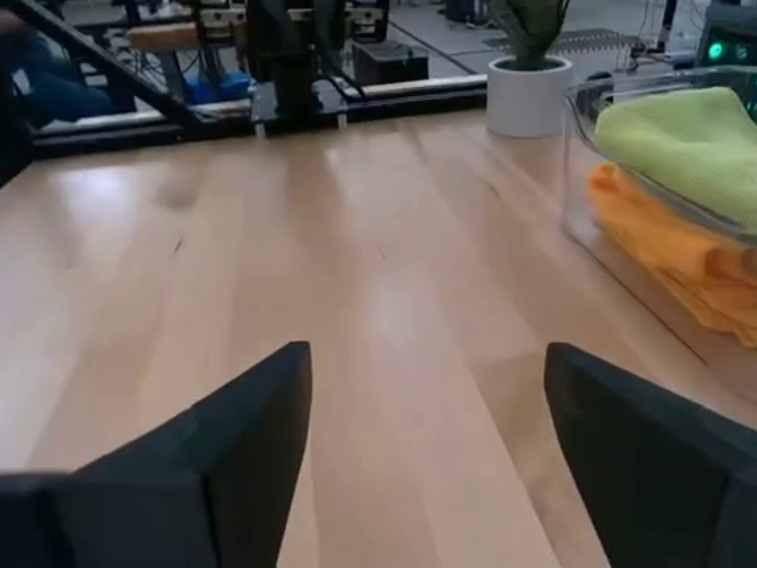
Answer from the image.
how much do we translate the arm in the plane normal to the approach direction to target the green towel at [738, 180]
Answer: right: 6.7 inches / up: 0.6 inches
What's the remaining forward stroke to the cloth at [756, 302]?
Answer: ~6.3 inches
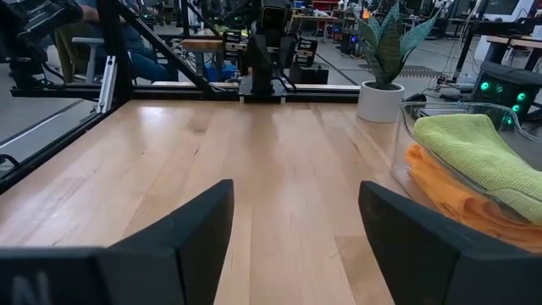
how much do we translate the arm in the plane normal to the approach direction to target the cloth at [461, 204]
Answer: right: 7.5 inches / down: 3.8 inches
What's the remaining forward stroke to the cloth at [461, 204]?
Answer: ~6.1 inches
